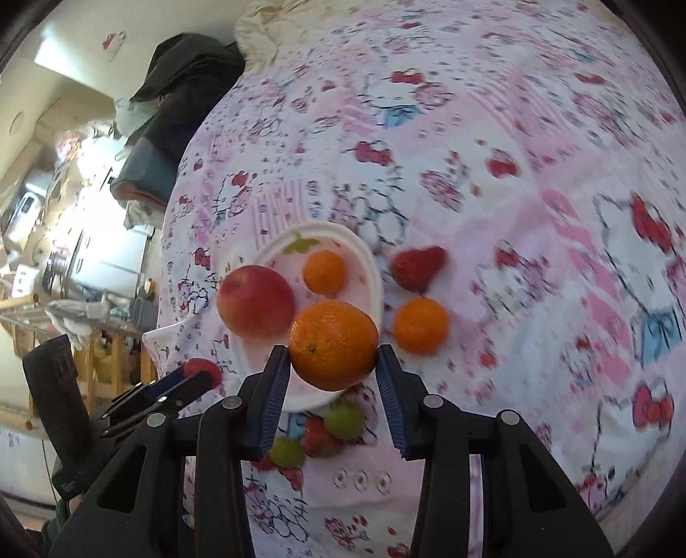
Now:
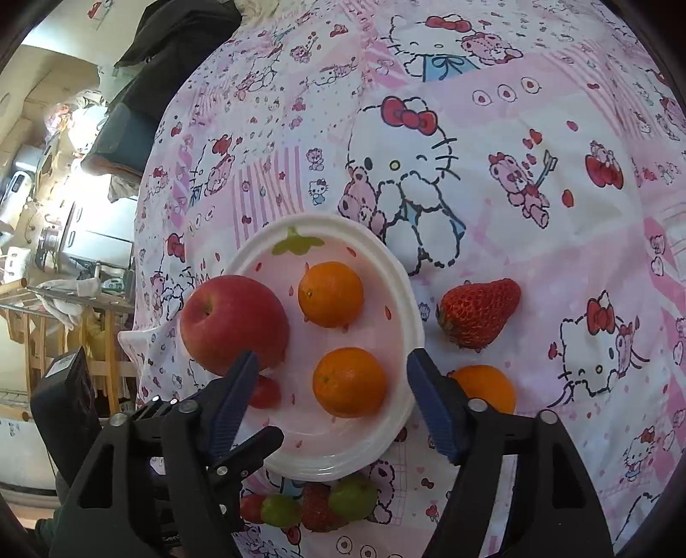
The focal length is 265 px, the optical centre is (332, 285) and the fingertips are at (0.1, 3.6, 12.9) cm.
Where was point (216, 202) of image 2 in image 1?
[239, 221]
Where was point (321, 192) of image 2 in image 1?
[317, 209]
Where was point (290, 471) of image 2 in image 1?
[293, 408]
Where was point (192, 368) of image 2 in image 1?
[216, 349]
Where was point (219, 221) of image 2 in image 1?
[242, 234]
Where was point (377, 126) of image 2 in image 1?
[352, 163]
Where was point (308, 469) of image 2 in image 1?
[307, 404]
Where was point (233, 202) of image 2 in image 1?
[253, 220]
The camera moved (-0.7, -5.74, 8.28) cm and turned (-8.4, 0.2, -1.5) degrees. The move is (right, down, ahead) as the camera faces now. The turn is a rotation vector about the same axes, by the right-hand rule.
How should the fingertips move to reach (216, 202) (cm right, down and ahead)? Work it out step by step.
Match in image 1: (239, 221)
Lens distortion: too large to triangulate
Estimated depth ≈ 25.5 cm
Right of the camera ≈ -12.5 cm
Down from the camera ≈ -8.9 cm
Offset = (right, down, depth) - fingertips = (-12.5, -8.9, 25.5) - (0.1, 3.6, 12.9) = (-12.6, -12.5, 12.6) cm
Would the fingertips close on that exact spot? no
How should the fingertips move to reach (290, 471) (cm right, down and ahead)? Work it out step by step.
Match in image 1: (293, 408)
Lens distortion: too large to triangulate
Estimated depth ≈ 15.5 cm
Right of the camera ≈ -3.0 cm
Down from the camera ≈ 13.4 cm
Offset = (right, down, depth) - fingertips = (-3.0, 13.4, 15.5) - (0.1, 3.6, 12.9) = (-3.1, 9.8, 2.6) cm
Would the fingertips close on that exact spot? no
